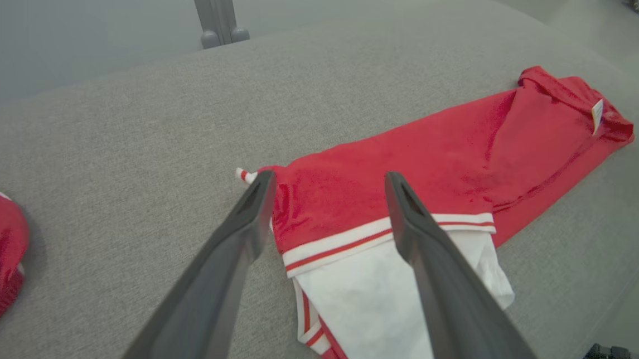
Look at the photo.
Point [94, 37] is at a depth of 52.1 cm.
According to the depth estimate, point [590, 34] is 134.4 cm from the camera.
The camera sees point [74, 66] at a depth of 54.0 cm.
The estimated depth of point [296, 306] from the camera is 19.2 cm.
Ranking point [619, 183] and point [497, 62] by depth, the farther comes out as point [497, 62].
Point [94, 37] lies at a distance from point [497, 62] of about 73.6 cm.
